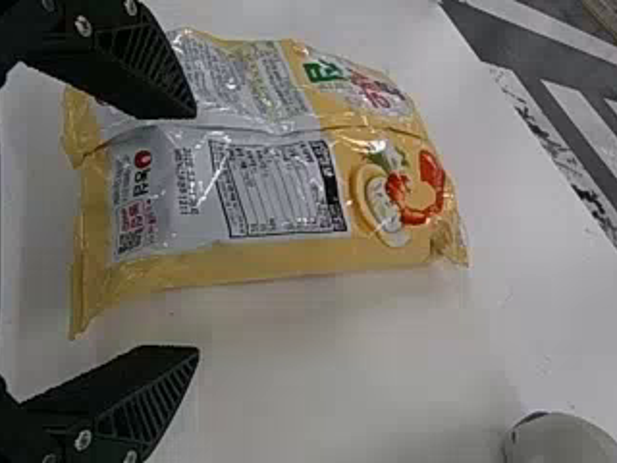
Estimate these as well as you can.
Depth of the spot at pixel column 20, row 83 from the viewer?
a. 25.1 cm
b. 14.6 cm
a.
Depth of the yellow bag located at column 263, row 184 from the viewer?
a. 21.0 cm
b. 14.1 cm
a.
Depth of the spot at pixel column 442, row 54 from the viewer?
a. 97.4 cm
b. 15.9 cm
c. 29.1 cm
d. 53.3 cm
d.
Depth of the spot at pixel column 270, row 56 from the viewer?
a. 13.6 cm
b. 52.8 cm
c. 26.9 cm
c.
Depth of the spot at pixel column 321, row 298 from the viewer?
a. 14.3 cm
b. 25.2 cm
b.
Depth of the spot at pixel column 195, row 66 from the viewer?
a. 39.5 cm
b. 24.2 cm
b.
Is the spot at pixel column 128, row 172 farther from the camera than the spot at pixel column 492, row 151?
a. No
b. Yes
a.
Compute the norm of the vector from the spot at pixel column 128, row 172 to the spot at pixel column 195, row 66.
a. 8.1 cm
b. 16.2 cm
a.
